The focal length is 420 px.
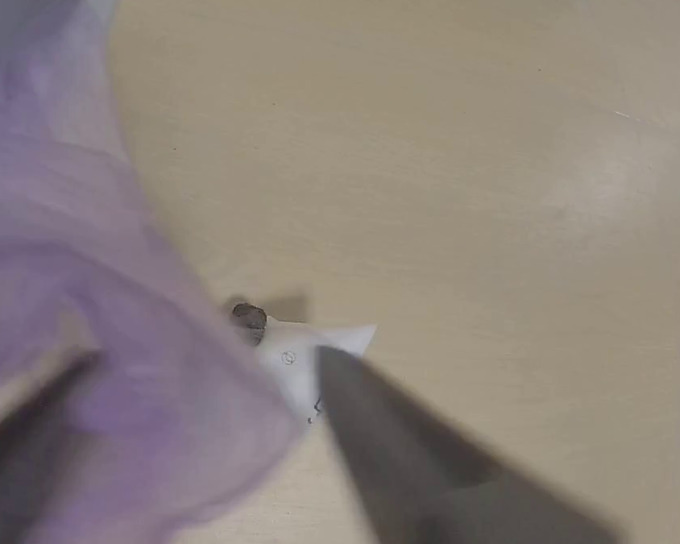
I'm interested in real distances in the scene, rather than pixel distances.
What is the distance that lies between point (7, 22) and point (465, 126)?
440mm

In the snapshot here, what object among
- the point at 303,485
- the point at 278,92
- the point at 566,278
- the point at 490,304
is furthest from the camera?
the point at 566,278

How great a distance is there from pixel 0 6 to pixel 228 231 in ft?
0.775

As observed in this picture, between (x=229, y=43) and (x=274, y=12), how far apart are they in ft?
0.235

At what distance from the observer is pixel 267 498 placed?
31.0cm

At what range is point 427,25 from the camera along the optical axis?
1.525ft

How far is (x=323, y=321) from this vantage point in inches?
13.63

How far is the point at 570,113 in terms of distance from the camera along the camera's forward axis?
52.4cm

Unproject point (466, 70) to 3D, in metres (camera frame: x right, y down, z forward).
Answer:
(0.161, -0.226, 0.468)

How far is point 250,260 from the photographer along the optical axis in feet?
1.090

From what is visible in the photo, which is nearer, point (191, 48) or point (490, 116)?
point (191, 48)

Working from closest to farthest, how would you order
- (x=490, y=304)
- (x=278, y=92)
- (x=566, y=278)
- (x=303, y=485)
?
1. (x=303, y=485)
2. (x=278, y=92)
3. (x=490, y=304)
4. (x=566, y=278)

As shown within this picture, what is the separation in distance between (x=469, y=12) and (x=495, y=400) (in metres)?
0.463

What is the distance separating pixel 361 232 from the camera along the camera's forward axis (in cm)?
37.3

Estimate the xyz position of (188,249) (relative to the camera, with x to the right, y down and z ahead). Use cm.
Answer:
(-11.5, -1.4, 31.4)

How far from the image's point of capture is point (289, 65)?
0.380 meters

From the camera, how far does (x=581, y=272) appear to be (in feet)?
1.531

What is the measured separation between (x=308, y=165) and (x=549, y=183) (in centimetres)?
29.1

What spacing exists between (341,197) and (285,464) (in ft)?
0.719

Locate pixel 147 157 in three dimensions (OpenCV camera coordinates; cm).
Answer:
(-15.7, -9.0, 31.2)

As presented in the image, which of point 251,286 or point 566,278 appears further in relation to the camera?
point 566,278

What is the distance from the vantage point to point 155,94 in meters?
0.323
